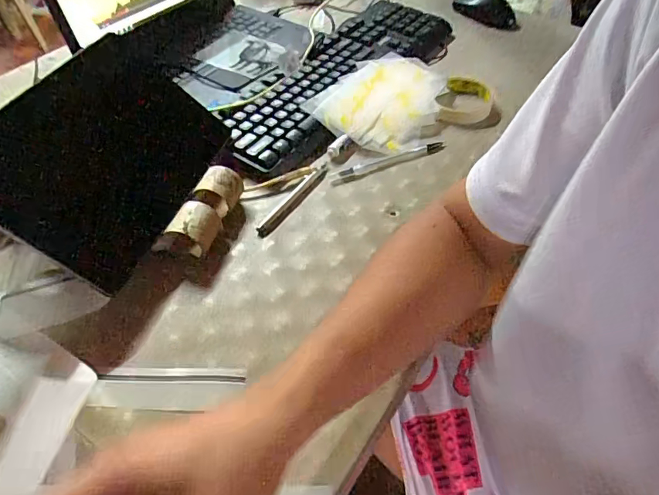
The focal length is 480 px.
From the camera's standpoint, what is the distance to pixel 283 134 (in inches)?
22.95

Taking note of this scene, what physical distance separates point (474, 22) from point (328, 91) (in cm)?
33.2

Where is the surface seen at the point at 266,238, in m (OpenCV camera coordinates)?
(-0.065, -0.010, 0.500)

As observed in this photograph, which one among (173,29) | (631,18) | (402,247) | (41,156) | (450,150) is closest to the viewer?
(631,18)

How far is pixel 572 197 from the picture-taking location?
263 mm

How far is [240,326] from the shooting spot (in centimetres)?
42.6

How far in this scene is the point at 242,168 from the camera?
1.824 ft

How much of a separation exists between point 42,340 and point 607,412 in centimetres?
43.3

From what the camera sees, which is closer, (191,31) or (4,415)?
(4,415)

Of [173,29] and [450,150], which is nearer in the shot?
[450,150]

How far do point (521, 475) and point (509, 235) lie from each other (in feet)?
0.623

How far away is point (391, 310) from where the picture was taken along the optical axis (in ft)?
1.029

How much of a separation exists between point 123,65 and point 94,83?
0.048 m

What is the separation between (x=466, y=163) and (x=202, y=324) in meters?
0.361

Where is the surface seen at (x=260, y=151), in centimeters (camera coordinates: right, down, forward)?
(-8.1, -11.3, 56.1)

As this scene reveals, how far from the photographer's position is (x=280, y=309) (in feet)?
1.435

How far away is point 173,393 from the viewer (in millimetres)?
380

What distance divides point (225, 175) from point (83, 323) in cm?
19.6

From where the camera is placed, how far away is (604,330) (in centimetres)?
27.5

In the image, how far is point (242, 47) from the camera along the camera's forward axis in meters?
0.761

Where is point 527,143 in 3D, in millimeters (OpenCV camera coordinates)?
(124, -66, 300)

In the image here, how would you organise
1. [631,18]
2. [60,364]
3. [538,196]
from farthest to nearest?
[60,364]
[538,196]
[631,18]

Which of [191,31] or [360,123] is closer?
[360,123]
